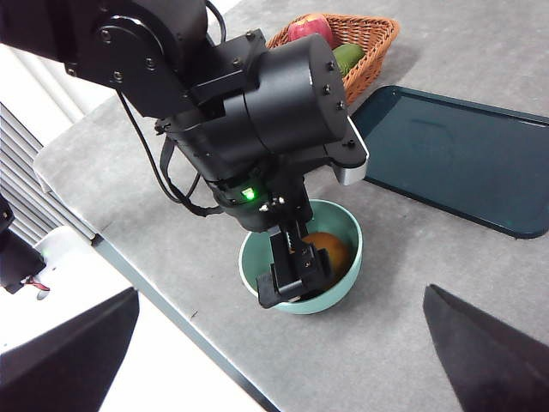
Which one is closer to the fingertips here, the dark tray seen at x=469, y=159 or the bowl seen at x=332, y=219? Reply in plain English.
closer: the bowl
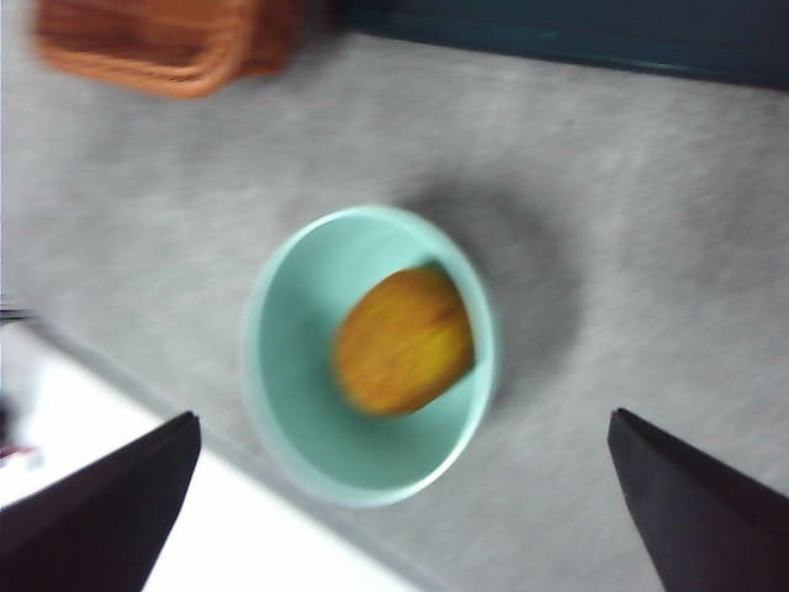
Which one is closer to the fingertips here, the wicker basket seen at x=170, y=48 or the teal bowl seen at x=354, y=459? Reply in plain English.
closer: the teal bowl
